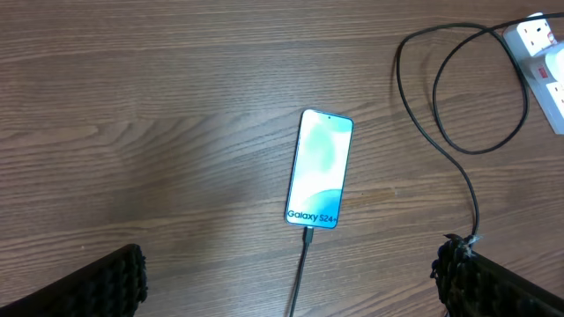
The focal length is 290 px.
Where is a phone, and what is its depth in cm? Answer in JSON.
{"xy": [326, 128], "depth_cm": 39.7}
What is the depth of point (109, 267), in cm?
7.2
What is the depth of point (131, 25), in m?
0.35
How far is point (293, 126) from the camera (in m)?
0.40
